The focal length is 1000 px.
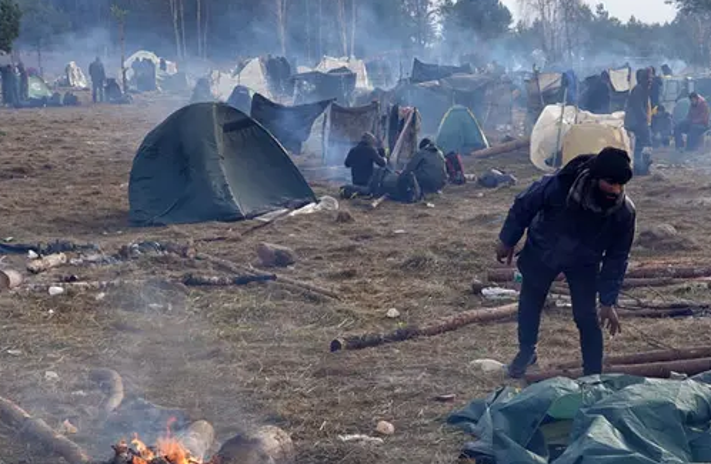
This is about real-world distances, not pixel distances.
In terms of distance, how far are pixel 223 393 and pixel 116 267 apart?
4163mm

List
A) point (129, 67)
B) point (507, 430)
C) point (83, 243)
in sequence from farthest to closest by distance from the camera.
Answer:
1. point (129, 67)
2. point (83, 243)
3. point (507, 430)

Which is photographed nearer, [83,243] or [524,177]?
[83,243]

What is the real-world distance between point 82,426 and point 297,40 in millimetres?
52632

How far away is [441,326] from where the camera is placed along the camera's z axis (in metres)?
7.28

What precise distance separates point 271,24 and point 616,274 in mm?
51795

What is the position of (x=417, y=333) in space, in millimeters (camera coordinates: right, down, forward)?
(452, 735, 7205)

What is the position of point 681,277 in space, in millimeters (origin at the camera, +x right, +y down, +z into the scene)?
(2913, 407, 8733)

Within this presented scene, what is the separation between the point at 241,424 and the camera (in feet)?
18.3

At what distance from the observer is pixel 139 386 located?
635cm

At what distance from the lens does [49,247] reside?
10657 millimetres

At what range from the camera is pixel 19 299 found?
28.0 feet

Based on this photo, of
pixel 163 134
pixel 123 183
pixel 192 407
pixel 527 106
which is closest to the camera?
pixel 192 407

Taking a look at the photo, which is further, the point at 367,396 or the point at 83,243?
the point at 83,243

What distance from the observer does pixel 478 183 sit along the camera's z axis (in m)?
16.0

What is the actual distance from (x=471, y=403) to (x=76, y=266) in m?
5.79

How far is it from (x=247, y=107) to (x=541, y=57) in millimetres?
30071

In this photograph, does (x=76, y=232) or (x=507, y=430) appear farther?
(x=76, y=232)

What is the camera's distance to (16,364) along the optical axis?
6.76m

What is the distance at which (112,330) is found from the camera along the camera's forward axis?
771cm

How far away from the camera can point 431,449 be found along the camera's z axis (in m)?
5.06

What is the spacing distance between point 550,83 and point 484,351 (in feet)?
60.5

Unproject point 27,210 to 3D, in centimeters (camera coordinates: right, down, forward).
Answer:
(-431, -28, 1349)
